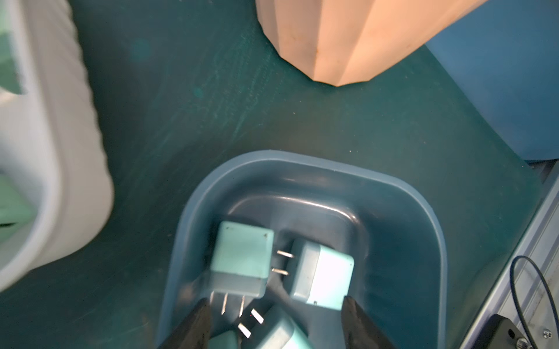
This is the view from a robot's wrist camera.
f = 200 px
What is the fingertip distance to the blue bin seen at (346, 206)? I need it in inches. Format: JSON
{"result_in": 4.1}

